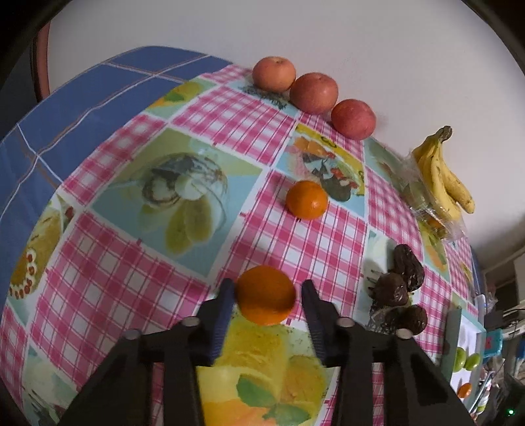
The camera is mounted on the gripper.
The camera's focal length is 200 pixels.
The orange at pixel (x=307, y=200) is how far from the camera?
0.157 m

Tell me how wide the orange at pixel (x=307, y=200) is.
0.034 m

